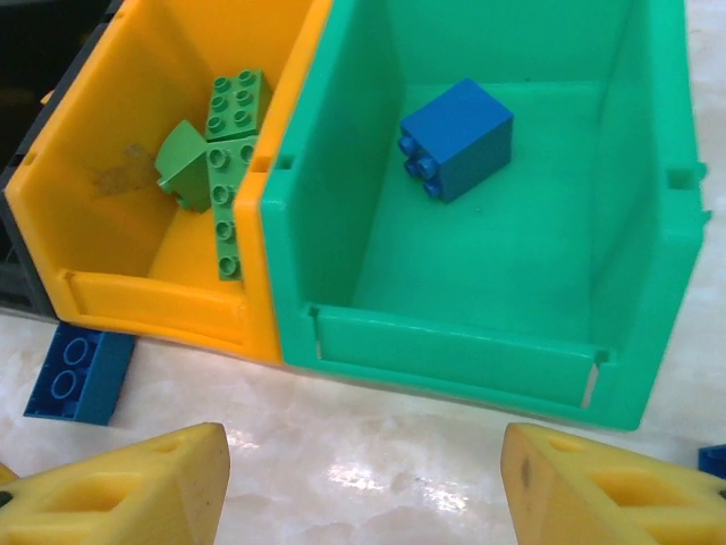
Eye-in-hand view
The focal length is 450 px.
Going straight from the flat blue lego @ (77, 372) to the green bin @ (454, 352) covers 18.1 cm.
When the green bin @ (454, 352) and the orange bin @ (148, 300) are compared by distance to the camera, the closer is the green bin.
Depth-wise, the point at (466, 33) exceeds the point at (664, 120) by 9.4 cm.
The flat blue lego @ (77, 372) lies at roughly 21.3 cm from the camera.
Looking at the point at (624, 367) and the point at (474, 301), the camera sits closer to the point at (624, 367).
Depth-wise, of the point at (667, 261) and the point at (0, 300), the nearer is the point at (667, 261).
